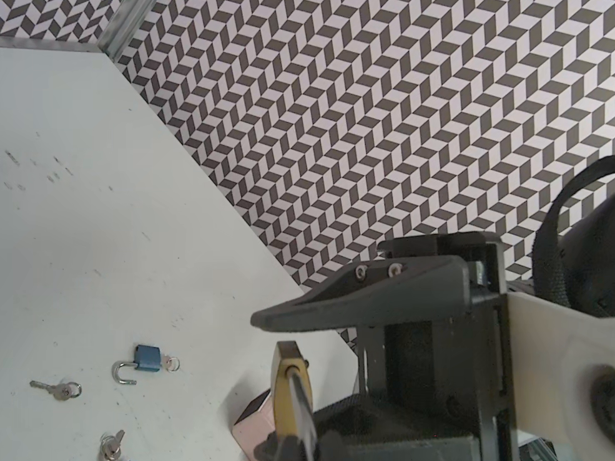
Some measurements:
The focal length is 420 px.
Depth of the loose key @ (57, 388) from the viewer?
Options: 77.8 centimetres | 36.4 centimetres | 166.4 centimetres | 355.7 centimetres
36.4 centimetres
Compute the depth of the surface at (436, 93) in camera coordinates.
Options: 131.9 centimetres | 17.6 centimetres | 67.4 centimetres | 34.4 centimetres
67.4 centimetres
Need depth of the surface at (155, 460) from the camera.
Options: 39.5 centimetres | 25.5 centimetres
39.5 centimetres
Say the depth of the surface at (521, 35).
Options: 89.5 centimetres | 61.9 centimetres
61.9 centimetres
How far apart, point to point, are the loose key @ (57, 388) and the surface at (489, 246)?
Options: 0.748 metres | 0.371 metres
0.371 metres
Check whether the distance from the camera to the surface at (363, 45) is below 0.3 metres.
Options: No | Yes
No
